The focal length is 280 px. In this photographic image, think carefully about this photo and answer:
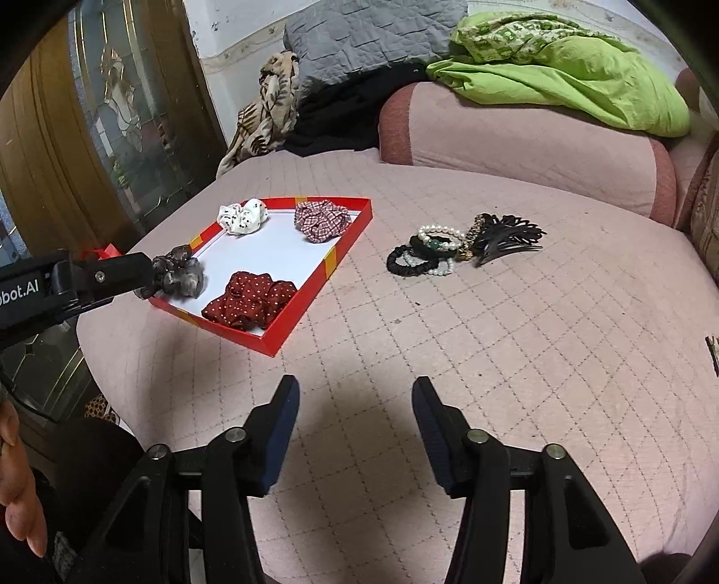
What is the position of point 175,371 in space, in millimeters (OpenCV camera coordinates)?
(-195, 67, 248)

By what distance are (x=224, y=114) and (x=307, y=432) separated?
139.4 centimetres

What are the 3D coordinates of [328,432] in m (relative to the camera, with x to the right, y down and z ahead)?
(-0.020, 0.090, 0.189)

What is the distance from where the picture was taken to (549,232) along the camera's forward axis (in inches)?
12.45

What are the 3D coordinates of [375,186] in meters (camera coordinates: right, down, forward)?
(0.038, -0.235, 0.487)

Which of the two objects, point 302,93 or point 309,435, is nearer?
point 309,435

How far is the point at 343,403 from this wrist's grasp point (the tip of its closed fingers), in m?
0.08

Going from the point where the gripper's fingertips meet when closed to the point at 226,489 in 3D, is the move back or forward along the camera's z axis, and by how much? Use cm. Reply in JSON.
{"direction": "back", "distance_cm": 7.7}

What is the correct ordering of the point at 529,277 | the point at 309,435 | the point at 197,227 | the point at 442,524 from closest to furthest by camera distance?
the point at 442,524, the point at 309,435, the point at 529,277, the point at 197,227

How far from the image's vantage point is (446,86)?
1.546ft

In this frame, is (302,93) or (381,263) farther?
(302,93)

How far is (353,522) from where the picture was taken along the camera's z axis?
142mm

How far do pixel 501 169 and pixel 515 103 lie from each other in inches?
6.60

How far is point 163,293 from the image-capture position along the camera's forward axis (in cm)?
31.1

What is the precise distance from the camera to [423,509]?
140 millimetres

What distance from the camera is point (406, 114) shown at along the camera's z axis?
1.713 ft

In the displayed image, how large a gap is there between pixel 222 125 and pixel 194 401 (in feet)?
4.28

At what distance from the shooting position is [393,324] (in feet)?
0.84

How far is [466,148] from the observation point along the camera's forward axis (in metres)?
0.50

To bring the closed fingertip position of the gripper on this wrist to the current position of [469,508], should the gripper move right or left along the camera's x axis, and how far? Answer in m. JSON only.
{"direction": "right", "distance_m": 0.027}

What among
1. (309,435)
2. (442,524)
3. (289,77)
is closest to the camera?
(442,524)

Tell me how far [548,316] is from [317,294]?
0.24 meters

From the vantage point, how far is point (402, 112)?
20.68 inches

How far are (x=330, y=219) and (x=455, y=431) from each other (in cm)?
31.1

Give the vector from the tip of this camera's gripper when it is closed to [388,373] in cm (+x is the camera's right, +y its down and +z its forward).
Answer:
(2.5, 1.4, 8.9)

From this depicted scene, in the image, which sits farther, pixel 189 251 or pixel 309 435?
pixel 189 251

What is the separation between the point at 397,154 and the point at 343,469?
65.3cm
